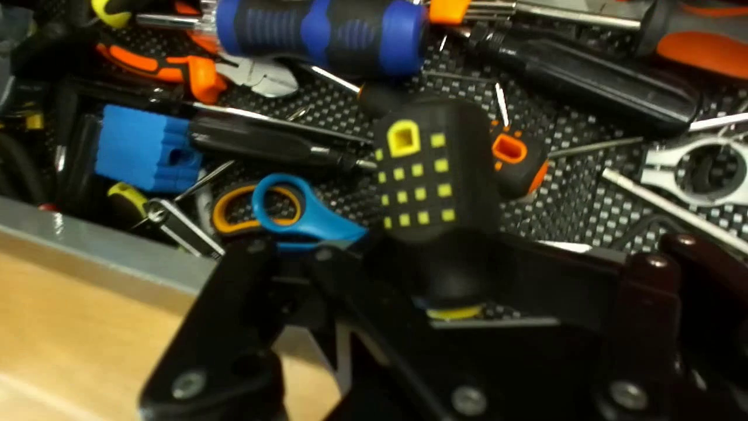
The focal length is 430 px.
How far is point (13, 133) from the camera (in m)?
0.340
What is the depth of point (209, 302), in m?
0.097
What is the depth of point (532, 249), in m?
0.124
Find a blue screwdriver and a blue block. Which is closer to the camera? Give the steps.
Blue screwdriver: pixel (321, 33), depth ~ 22.2 cm
Blue block: pixel (146, 149), depth ~ 27.6 cm
Depths: 22.2 < 27.6
Answer: blue screwdriver
